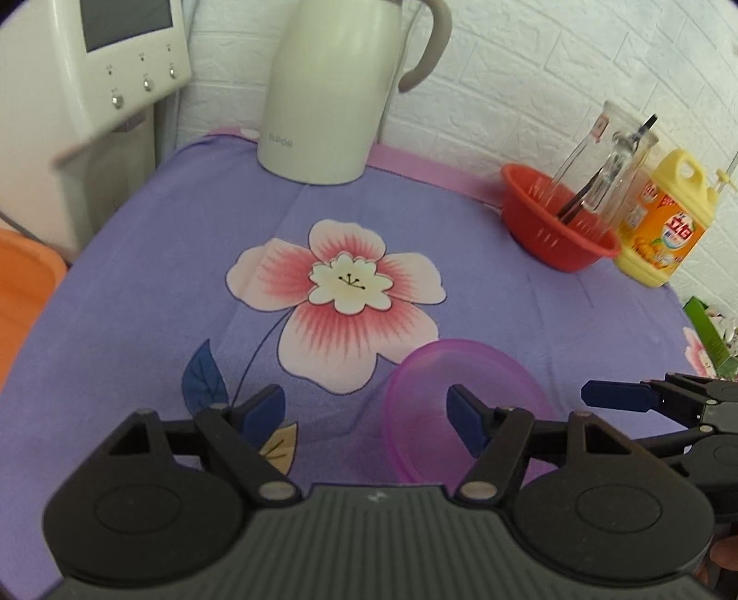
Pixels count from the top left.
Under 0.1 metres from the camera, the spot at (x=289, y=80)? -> Nope
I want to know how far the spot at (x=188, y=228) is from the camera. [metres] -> Around 0.237 metres
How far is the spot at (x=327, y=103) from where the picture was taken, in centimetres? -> Around 27.4 centimetres
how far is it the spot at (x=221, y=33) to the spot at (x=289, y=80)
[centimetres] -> Around 18.8 centimetres
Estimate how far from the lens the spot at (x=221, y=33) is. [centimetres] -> Around 29.9 centimetres
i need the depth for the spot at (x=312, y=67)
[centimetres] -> Around 24.8 centimetres
